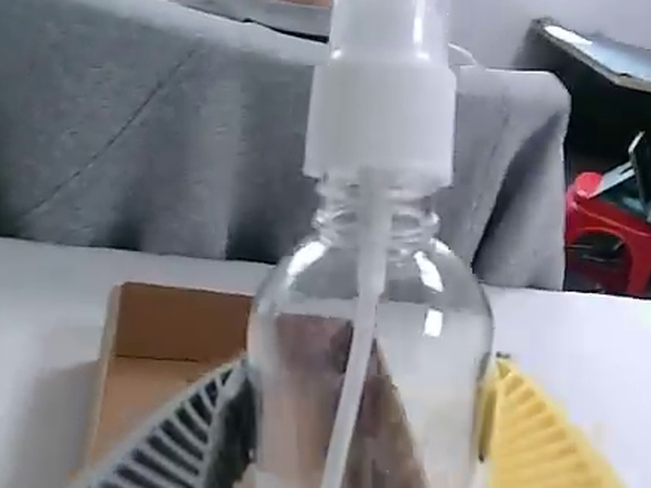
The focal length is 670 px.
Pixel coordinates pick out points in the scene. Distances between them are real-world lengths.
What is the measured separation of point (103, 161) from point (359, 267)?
41.7cm

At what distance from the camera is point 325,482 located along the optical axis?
0.11 meters

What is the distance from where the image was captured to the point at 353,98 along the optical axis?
0.331 feet

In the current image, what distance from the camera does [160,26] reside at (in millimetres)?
434

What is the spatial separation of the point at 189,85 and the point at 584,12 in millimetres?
2632

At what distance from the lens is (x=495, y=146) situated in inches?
20.80

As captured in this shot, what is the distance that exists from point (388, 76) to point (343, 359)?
0.04 metres

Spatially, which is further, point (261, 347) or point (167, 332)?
point (167, 332)

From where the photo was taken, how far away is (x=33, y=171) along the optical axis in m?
0.48

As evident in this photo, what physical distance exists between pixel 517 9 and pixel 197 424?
111.46 inches

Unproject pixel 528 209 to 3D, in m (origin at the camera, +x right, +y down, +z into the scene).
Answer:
(0.173, -0.030, 0.572)

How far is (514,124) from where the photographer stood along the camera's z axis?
20.65 inches

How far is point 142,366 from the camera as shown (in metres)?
0.41

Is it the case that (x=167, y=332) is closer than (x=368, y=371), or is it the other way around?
(x=368, y=371)

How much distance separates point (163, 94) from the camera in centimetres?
45.8

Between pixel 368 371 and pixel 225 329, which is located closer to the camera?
pixel 368 371

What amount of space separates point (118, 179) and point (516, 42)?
2533mm

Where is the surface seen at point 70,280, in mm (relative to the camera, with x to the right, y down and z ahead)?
(-175, 25, 464)

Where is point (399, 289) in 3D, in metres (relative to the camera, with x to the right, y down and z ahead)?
(0.012, 0.007, 0.105)

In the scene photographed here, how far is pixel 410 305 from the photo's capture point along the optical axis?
106 mm

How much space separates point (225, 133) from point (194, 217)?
7.8cm
